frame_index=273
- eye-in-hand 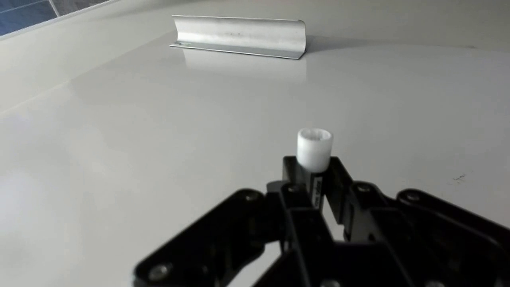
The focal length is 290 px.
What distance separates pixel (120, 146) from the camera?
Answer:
0.361 m
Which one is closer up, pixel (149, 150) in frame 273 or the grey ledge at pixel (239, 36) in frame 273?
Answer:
pixel (149, 150) in frame 273
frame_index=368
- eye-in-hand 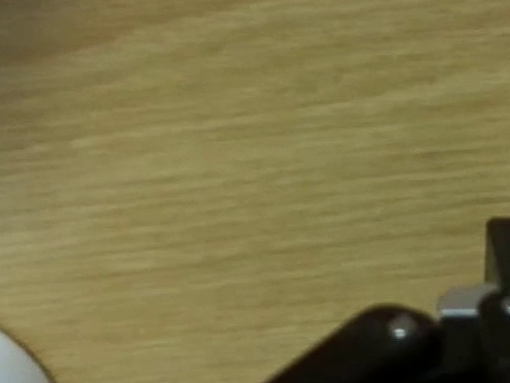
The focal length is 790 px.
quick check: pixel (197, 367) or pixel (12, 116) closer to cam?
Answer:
pixel (12, 116)
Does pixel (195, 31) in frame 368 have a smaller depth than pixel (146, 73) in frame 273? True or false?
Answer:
true
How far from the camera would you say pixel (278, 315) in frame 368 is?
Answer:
0.228 m
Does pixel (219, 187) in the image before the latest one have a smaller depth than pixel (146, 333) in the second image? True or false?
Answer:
false
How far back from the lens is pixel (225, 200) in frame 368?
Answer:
0.211 m
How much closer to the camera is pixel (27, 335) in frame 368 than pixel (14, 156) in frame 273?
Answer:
0.129 m
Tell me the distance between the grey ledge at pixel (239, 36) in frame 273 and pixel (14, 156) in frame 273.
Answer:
0.406 m
